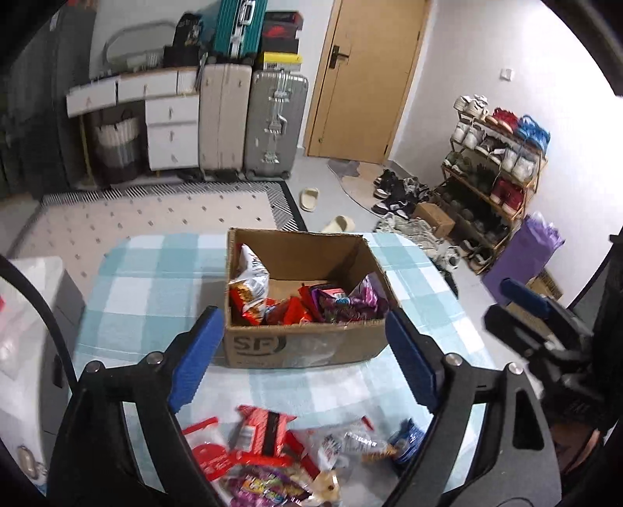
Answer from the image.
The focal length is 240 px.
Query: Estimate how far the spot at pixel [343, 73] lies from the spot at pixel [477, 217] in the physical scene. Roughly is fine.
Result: around 187 centimetres
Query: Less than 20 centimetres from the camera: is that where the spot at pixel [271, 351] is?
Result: no
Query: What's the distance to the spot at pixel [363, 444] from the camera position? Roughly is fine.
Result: around 20 centimetres
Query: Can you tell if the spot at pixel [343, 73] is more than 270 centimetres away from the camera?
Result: no
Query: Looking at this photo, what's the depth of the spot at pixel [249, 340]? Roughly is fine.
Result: around 25 centimetres
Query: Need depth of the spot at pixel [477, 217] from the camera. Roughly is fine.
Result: around 151 centimetres
